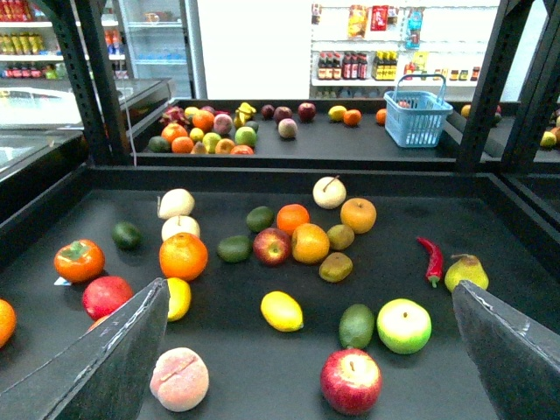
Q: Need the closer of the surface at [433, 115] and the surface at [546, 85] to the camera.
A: The surface at [546, 85].
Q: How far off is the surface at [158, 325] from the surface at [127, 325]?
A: Approximately 1.3 centimeters.
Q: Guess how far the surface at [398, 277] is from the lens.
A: Approximately 72.8 centimeters.
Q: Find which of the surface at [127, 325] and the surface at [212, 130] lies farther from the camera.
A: The surface at [212, 130].
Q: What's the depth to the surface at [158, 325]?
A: Approximately 9.1 centimeters.
